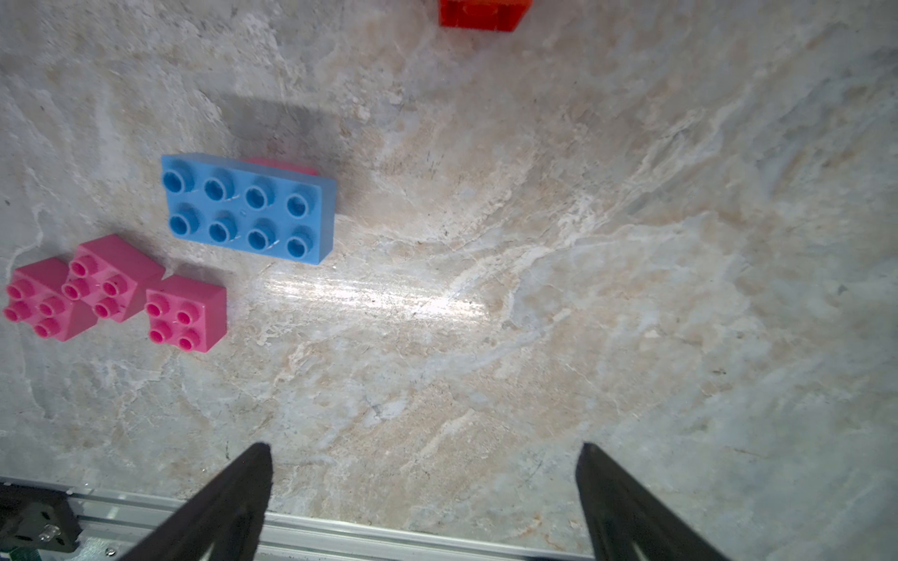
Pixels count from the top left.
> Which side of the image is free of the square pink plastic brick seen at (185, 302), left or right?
right
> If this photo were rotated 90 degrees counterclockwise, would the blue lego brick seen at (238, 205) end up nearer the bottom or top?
bottom
